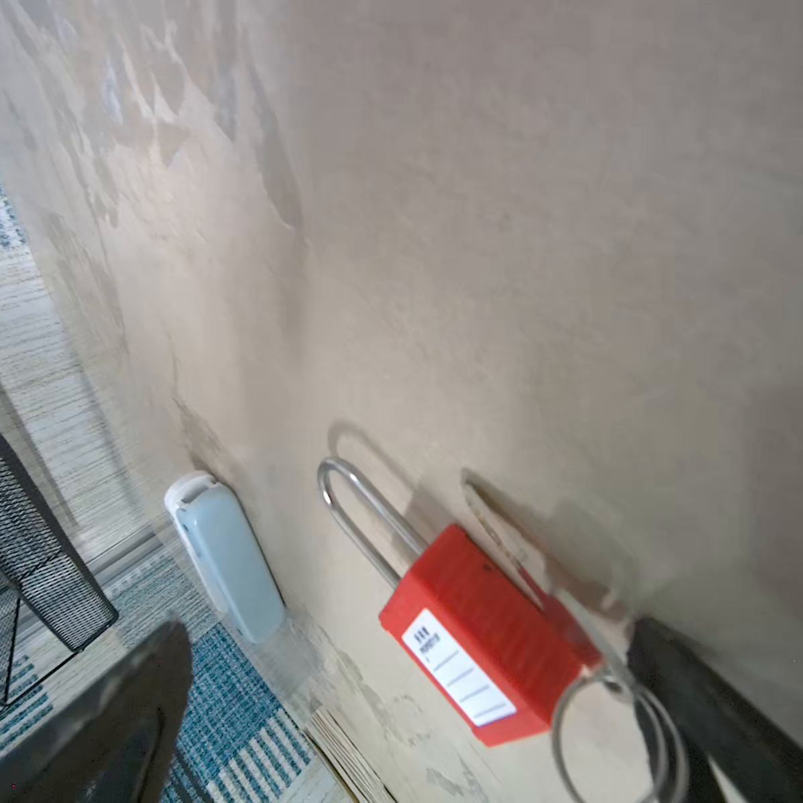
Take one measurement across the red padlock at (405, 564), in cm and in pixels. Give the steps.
True size ≈ 9.9 cm
Endpoints: (318, 472), (551, 719)
Size in the image = √((551 − 318)² + (719 − 472)²) = 340 px
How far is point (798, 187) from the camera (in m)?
0.051
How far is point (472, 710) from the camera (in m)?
0.122
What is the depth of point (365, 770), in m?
0.336
